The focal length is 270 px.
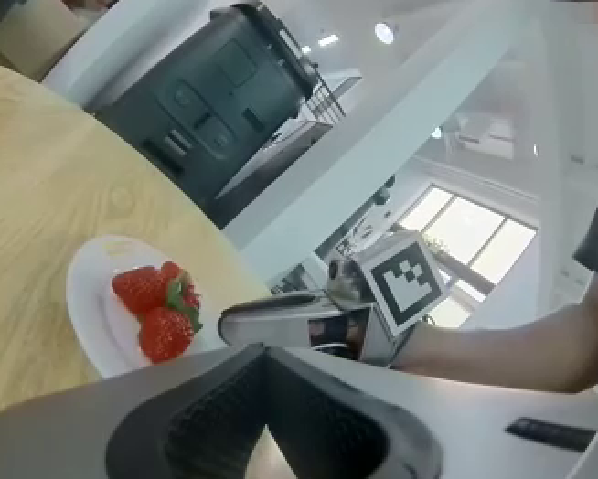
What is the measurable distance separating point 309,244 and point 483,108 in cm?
591.2

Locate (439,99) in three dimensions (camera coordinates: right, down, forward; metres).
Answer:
(0.540, -0.508, 0.902)

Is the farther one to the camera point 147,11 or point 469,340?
point 147,11

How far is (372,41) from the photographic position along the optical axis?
202.41 inches

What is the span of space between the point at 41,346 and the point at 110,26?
96.2 cm

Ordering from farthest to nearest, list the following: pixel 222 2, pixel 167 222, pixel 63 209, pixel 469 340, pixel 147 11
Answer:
pixel 222 2 > pixel 147 11 > pixel 167 222 > pixel 469 340 > pixel 63 209

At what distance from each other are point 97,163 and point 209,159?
2.663ft

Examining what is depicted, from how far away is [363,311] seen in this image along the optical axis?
217mm

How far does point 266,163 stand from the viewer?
55.27 inches

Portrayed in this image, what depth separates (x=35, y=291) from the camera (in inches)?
4.01

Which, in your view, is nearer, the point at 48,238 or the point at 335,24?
the point at 48,238

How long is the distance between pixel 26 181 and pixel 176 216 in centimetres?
22.6

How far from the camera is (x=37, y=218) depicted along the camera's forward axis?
0.419 ft

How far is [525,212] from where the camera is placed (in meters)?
5.125

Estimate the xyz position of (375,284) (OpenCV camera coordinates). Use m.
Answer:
(0.060, 0.035, 0.214)

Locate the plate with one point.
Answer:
[97,304]

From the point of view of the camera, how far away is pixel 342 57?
206.99 inches

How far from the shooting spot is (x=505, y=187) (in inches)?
205.42
